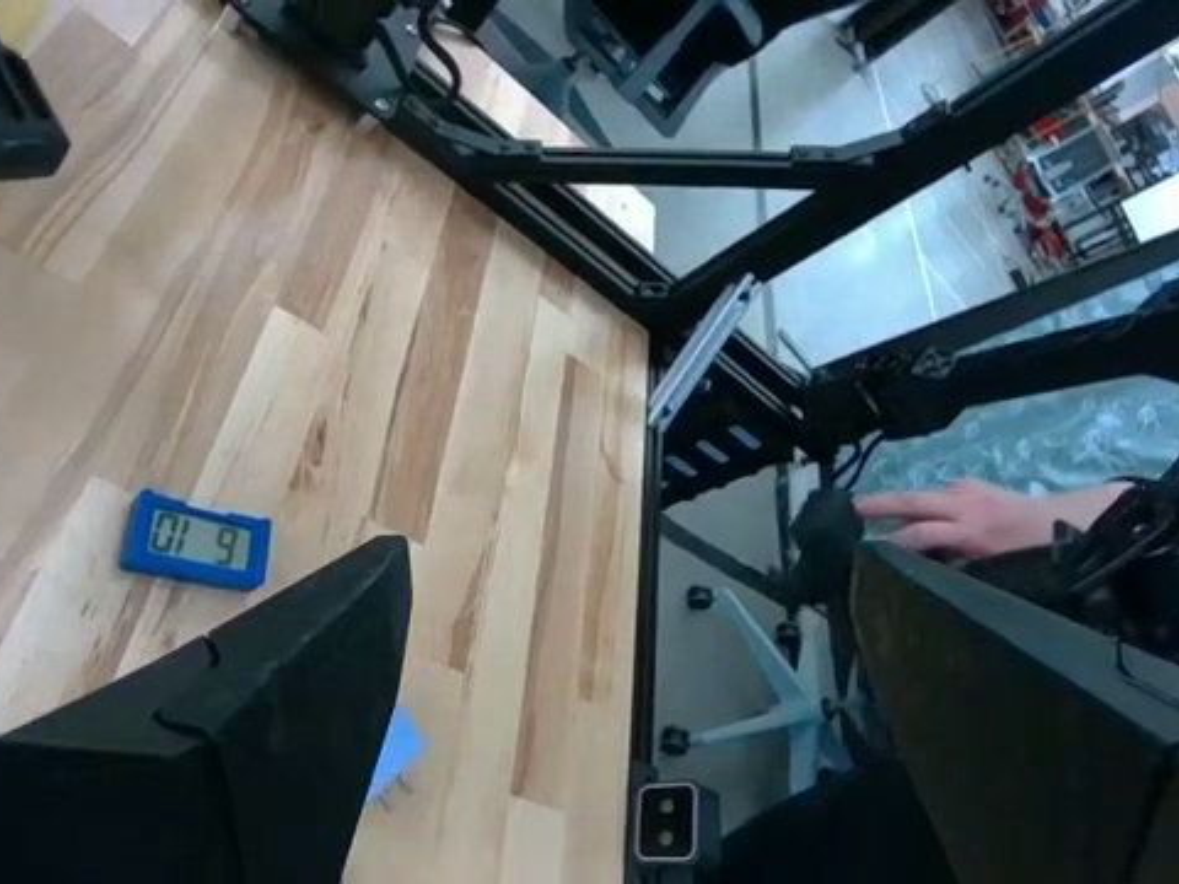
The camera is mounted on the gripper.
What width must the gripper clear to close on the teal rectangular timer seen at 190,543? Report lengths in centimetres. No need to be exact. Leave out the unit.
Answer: 3
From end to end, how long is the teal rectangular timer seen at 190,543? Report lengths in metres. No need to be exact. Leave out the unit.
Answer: 0.06
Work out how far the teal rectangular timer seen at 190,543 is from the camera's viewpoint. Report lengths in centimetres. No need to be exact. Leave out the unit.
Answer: 37
